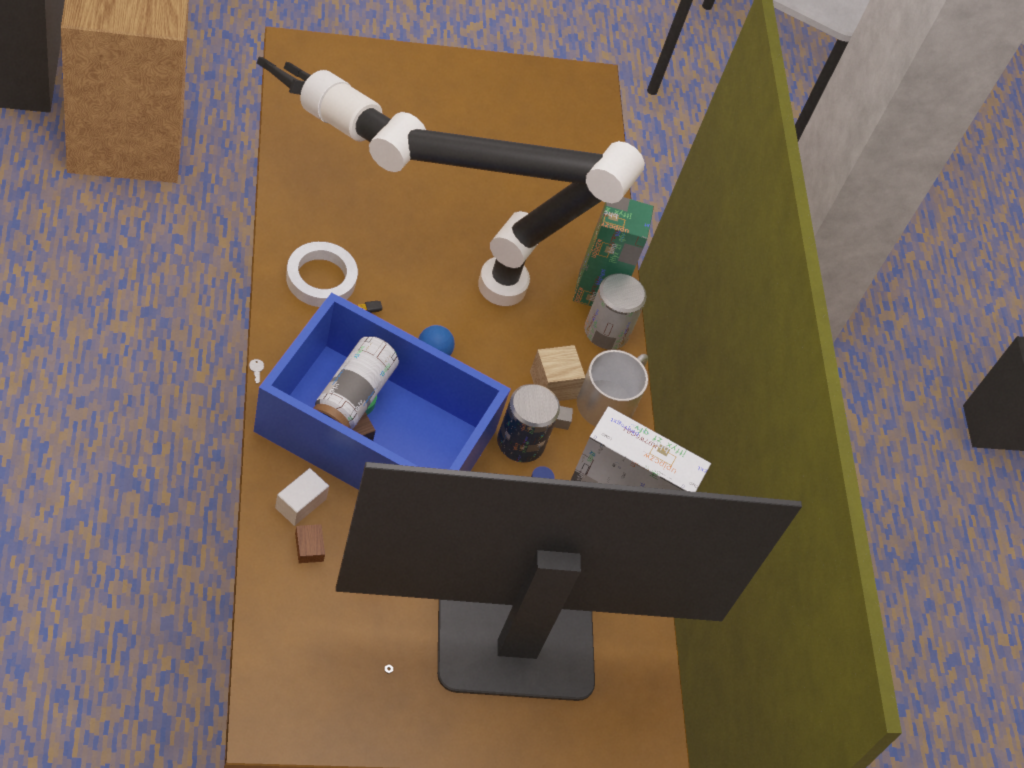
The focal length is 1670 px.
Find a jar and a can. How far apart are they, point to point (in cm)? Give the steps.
Jar: at (357, 381), depth ≈ 236.9 cm
Can: at (528, 423), depth ≈ 239.7 cm
Gap in the image plane ≈ 25.1 cm
Depth gap = 239.7 − 236.9 = 2.8 cm
Distance = √(gap in the image plane² + depth gap²) = √(25.1² + 2.8²) = 25.3 cm
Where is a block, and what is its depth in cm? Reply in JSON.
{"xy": [310, 543], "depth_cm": 232.1}
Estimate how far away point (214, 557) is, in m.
3.335
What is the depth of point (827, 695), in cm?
233.0
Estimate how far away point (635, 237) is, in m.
2.516
